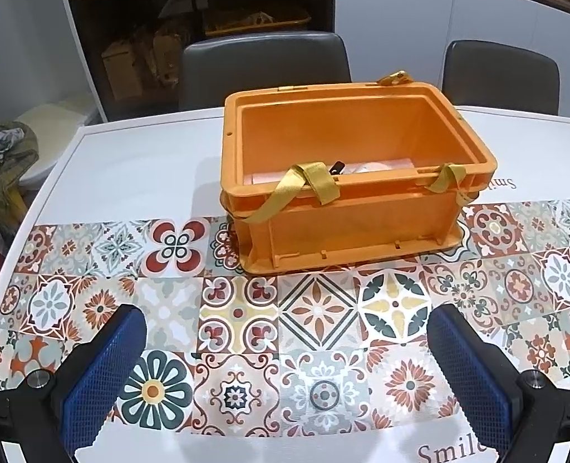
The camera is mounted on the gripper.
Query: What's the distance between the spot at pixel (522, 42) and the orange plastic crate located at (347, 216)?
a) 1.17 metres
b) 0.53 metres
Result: a) 1.17 metres
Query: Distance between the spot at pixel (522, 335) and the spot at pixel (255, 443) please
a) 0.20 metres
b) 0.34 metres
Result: b) 0.34 metres
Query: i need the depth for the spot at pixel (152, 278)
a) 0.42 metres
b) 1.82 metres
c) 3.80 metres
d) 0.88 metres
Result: a) 0.42 metres
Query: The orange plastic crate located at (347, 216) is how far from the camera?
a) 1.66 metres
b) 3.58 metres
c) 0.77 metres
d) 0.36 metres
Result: d) 0.36 metres
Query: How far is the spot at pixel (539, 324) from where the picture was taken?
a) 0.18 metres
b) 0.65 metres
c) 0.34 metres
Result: c) 0.34 metres
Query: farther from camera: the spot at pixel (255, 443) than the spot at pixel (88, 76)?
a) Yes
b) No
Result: b) No
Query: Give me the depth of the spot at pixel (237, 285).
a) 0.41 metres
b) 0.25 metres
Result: a) 0.41 metres
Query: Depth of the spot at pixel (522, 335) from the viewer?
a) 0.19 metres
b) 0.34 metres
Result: b) 0.34 metres
